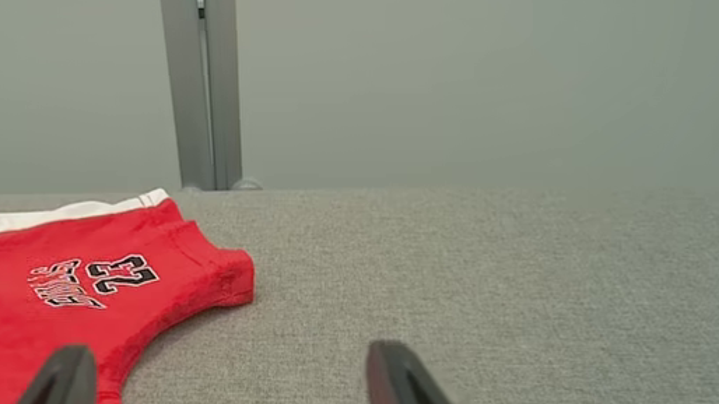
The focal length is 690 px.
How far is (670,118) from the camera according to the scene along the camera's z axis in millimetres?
746

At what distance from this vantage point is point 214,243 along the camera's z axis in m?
0.36

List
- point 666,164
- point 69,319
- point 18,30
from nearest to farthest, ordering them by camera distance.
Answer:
point 69,319 < point 18,30 < point 666,164

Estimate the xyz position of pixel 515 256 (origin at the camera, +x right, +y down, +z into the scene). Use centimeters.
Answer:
(7.5, 2.8, 36.8)

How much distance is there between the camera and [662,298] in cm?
34.4

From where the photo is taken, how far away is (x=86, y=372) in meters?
0.10

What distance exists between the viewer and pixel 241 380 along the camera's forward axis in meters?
0.26

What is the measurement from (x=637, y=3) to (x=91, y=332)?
59.0cm

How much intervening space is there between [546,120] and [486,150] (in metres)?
0.06

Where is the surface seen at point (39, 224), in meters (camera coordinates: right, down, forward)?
(-0.166, 0.009, 0.342)

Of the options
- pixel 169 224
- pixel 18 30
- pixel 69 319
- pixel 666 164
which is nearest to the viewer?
pixel 69 319

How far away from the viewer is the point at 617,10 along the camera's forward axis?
69.4 centimetres

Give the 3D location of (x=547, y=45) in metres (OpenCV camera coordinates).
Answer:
(0.163, -0.137, 0.700)

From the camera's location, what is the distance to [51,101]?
2.131 ft

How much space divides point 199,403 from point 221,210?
0.18 metres

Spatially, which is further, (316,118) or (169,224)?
(316,118)

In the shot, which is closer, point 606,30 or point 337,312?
point 337,312

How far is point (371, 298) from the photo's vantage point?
319mm

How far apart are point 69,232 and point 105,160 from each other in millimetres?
358

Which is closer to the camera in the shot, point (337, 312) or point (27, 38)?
point (337, 312)

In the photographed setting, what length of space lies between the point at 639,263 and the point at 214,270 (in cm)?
21.1

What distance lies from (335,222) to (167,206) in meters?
0.09

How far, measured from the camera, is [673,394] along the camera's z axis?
11.06 inches
